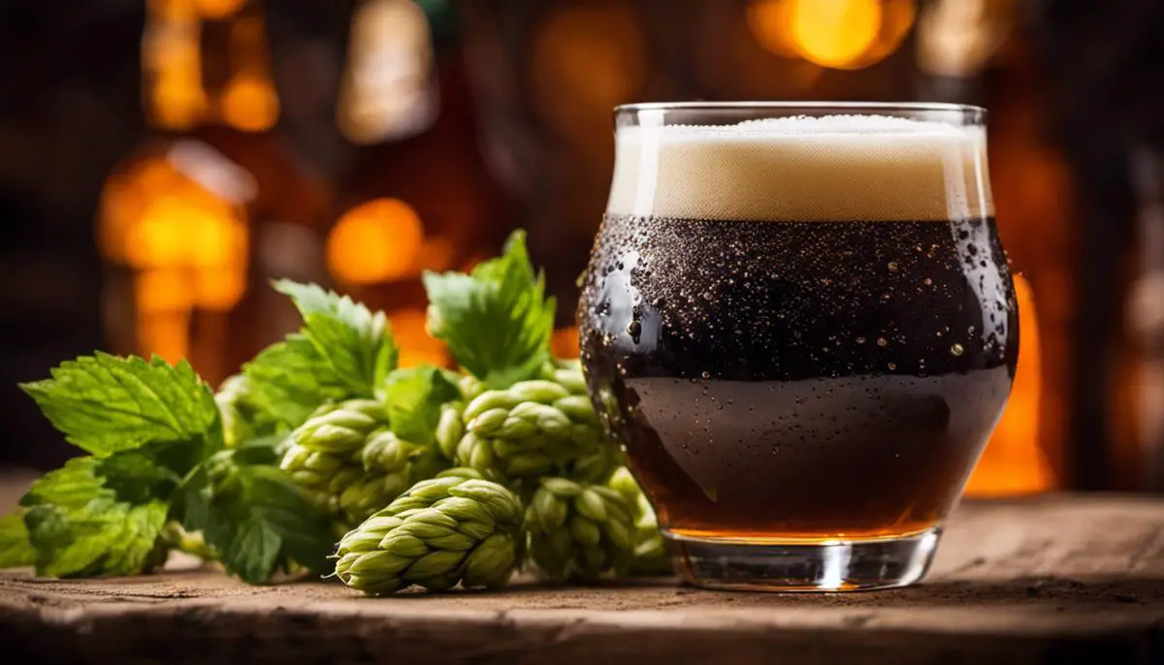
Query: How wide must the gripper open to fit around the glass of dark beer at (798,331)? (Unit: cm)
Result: Around 9.7cm across.
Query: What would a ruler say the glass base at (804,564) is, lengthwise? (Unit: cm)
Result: Roughly 5.8cm.
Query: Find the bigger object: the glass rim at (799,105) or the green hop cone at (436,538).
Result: Looks like the glass rim.
